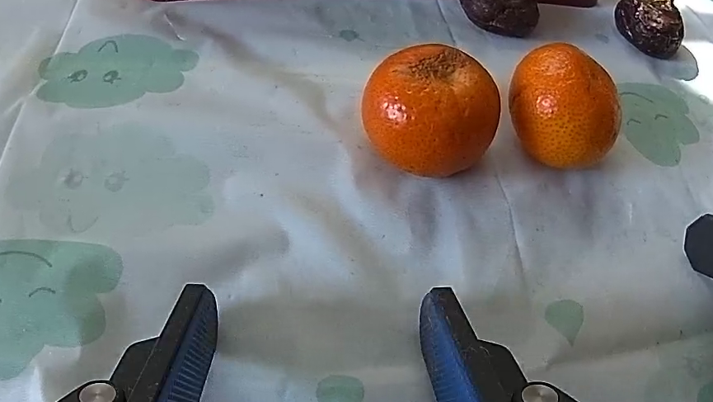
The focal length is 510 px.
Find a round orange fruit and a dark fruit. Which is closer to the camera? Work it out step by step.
Round orange fruit: pixel (429, 107), depth: about 13.5 cm
Dark fruit: pixel (649, 21), depth: about 19.2 cm
Compare the depths: 13.5 < 19.2
Closer: round orange fruit
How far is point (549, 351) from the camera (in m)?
0.118
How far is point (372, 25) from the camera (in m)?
0.203
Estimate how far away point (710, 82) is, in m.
0.193
